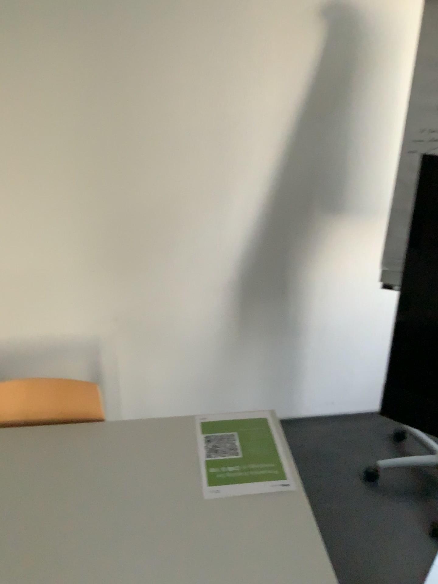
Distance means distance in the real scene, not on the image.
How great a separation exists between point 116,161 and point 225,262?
24.5 inches

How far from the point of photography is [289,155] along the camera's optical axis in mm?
2023

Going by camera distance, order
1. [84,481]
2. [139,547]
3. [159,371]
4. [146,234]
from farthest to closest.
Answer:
[159,371], [146,234], [84,481], [139,547]

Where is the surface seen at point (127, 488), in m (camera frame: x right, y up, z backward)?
(-0.20, -0.46, -1.10)

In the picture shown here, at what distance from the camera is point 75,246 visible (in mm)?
2012

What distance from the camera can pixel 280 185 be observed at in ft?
6.77

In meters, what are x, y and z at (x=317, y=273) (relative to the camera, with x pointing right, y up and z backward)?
(0.46, 0.05, -2.25)

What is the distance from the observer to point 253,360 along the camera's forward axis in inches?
92.9

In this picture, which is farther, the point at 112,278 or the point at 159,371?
the point at 159,371

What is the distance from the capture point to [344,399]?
255cm

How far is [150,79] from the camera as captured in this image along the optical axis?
5.99 feet

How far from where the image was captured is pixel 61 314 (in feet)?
6.93

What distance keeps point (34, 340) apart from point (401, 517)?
1684 mm

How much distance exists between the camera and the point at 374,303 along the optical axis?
2.37 meters

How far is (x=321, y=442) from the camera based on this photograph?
2344 millimetres

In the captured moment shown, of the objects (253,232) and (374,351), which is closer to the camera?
(253,232)

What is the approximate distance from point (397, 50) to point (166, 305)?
141cm

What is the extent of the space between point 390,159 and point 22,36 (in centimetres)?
151

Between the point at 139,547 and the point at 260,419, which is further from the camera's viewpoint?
the point at 260,419

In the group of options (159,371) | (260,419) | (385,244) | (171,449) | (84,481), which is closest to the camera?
(84,481)

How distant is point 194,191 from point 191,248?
0.81ft

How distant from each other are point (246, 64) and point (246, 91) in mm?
97

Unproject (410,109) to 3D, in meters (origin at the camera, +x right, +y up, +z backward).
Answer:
(0.69, 0.63, -1.74)
